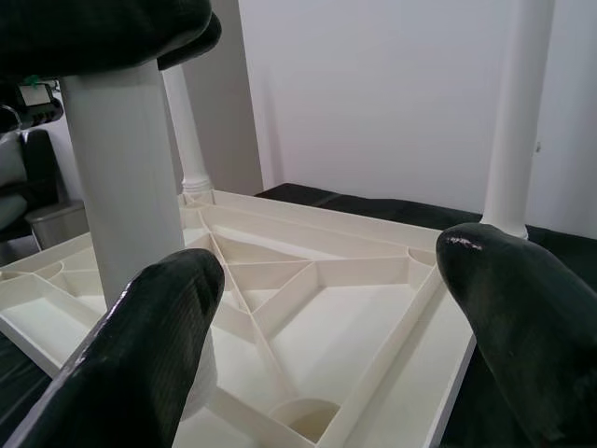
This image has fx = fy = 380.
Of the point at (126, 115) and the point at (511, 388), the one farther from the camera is the point at (126, 115).
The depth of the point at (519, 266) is 2.8 inches.
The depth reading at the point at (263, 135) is 32.3 inches.
